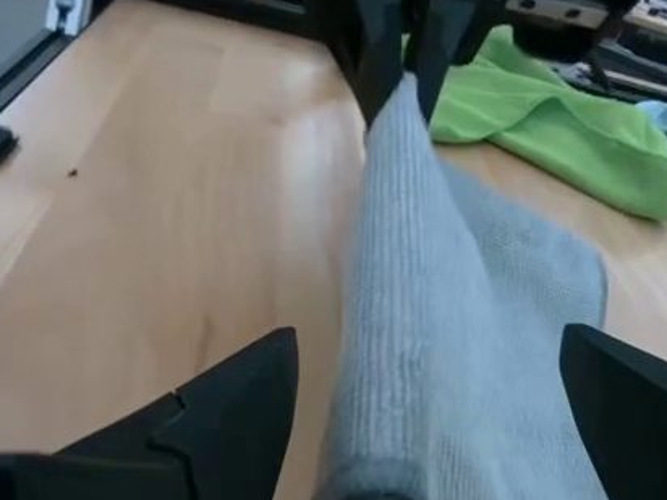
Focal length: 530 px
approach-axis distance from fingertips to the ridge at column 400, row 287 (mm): 8
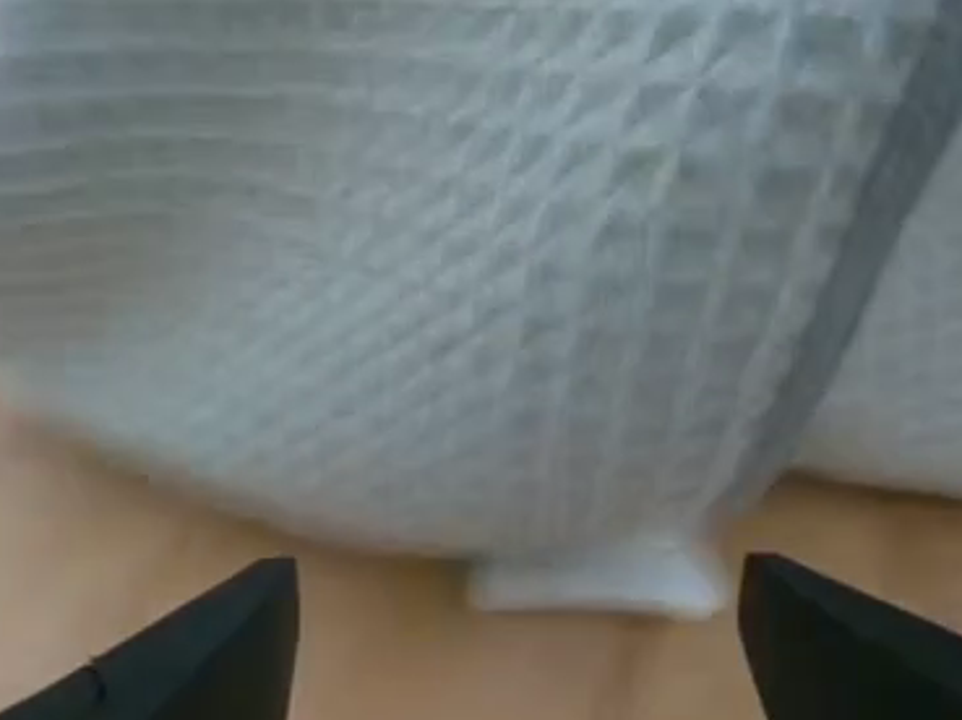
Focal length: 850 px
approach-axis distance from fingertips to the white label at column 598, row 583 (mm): 53
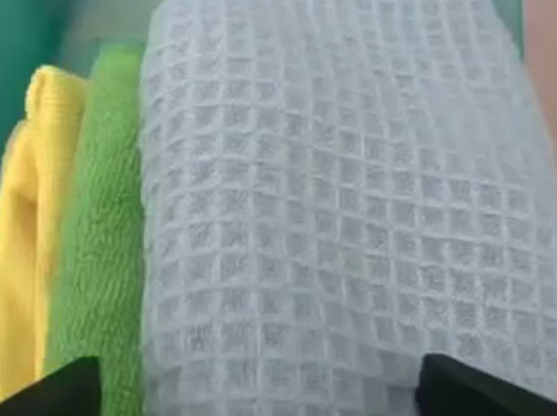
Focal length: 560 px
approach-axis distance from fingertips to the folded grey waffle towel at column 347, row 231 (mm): 27
